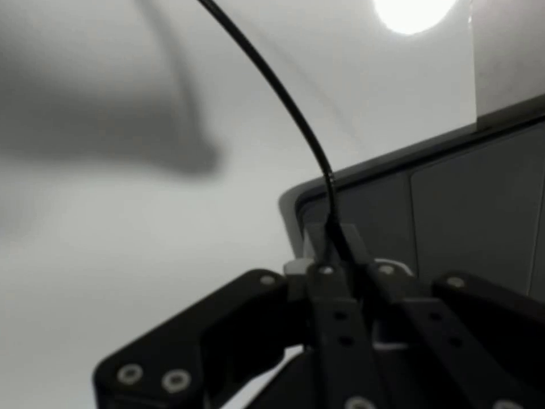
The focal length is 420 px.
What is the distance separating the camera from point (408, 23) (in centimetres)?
20.6

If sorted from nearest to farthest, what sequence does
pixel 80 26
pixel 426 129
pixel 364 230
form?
pixel 80 26 < pixel 426 129 < pixel 364 230

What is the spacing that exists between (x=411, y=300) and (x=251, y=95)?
5.35 inches

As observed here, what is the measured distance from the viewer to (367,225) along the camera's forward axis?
0.855ft

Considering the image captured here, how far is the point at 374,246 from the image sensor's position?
27.0 cm

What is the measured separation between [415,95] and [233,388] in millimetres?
182

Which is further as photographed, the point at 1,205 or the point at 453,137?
the point at 453,137

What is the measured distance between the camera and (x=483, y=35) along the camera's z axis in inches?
8.64

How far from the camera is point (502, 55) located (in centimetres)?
22.8

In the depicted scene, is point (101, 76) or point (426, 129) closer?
point (101, 76)

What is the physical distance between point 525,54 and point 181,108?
187 mm

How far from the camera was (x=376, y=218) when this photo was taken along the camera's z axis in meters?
0.260

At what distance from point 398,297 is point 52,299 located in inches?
8.66

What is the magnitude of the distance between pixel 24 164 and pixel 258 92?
0.120m

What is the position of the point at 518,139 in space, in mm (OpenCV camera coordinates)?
(147, -39, 253)

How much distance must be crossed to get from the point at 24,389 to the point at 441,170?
0.316m

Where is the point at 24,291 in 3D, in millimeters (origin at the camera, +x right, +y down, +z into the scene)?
(-146, 51, 242)

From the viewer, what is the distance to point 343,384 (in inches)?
2.92

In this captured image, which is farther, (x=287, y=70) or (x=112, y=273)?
(x=112, y=273)

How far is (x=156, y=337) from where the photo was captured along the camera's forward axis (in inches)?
3.72

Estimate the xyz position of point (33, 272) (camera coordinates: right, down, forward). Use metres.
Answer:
(-0.138, 0.039, 0.236)

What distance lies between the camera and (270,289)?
0.115m

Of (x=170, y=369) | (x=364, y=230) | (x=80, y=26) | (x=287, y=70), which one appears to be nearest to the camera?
(x=170, y=369)
